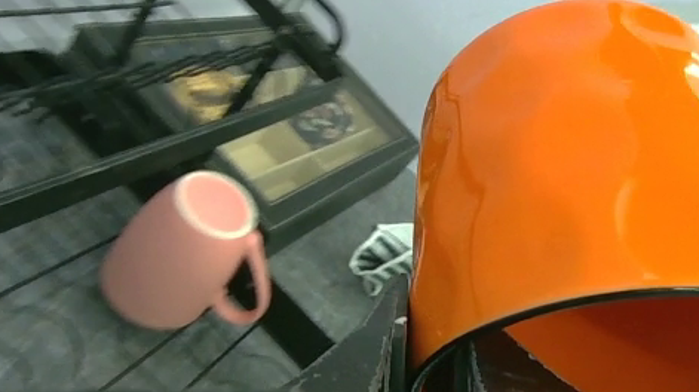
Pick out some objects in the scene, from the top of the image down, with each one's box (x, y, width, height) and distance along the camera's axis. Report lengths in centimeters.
1. picture frame: [73, 16, 344, 235], 58.8 cm
2. pink mug: [101, 171, 171, 159], 38.6 cm
3. white striped cloth: [349, 223, 65, 74], 60.7 cm

